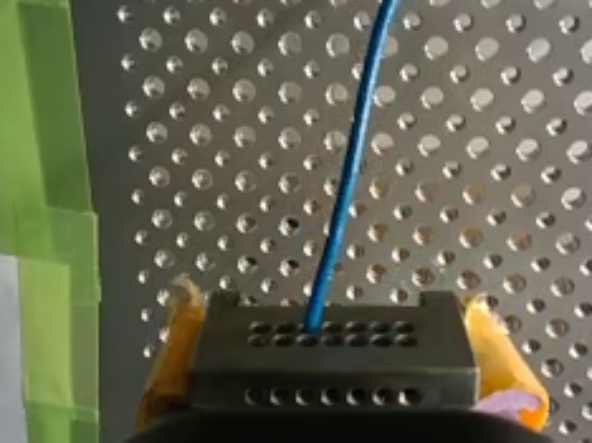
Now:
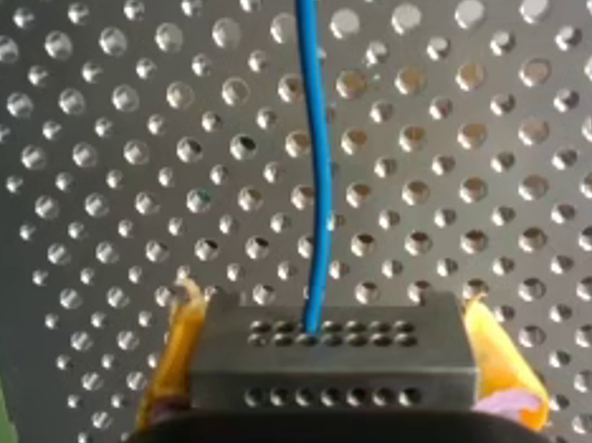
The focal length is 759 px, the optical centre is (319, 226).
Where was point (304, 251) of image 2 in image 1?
hidden
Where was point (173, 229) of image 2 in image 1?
hidden
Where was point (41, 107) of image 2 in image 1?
[181, 263]
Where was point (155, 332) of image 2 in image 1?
hidden
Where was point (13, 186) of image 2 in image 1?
[145, 316]
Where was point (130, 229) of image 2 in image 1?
hidden
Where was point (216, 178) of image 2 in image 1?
hidden
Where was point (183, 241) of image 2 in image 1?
hidden
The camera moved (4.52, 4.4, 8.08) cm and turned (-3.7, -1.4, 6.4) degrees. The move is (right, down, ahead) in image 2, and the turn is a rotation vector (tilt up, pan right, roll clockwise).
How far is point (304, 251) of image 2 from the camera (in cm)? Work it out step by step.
In image 1: hidden, so can't triangulate
Depth by eye: about 28.7 cm
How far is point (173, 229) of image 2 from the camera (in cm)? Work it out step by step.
In image 1: hidden, so can't triangulate
Depth by eye: about 29.0 cm
